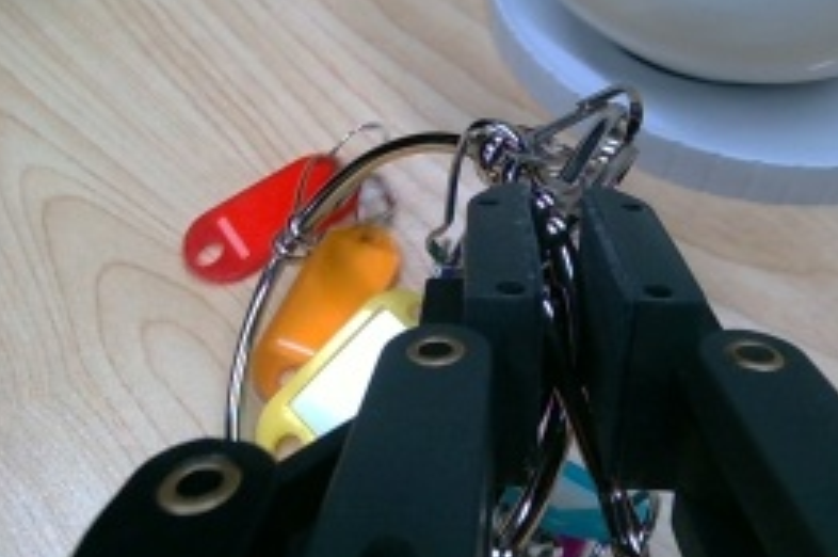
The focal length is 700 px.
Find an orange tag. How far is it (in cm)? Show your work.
Position in the image: (350, 267)
Endpoints: (254, 355), (388, 232)
Apparent size = √((388 - 254)² + (355 - 232)²) = 182 px
True size ≈ 4.2 cm
Distance = focal length · true size / apparent size = 700 · 4.2 / 182 = 16.2 cm
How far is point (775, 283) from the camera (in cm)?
17.0
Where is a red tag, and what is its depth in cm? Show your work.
Position in the image: (228, 241)
Endpoints: (190, 267), (328, 181)
Apparent size = √((328 - 190)² + (267 - 181)²) = 163 px
True size ≈ 3.9 cm
Distance = focal length · true size / apparent size = 700 · 3.9 / 163 = 16.7 cm
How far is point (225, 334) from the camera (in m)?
0.16
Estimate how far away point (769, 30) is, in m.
0.14
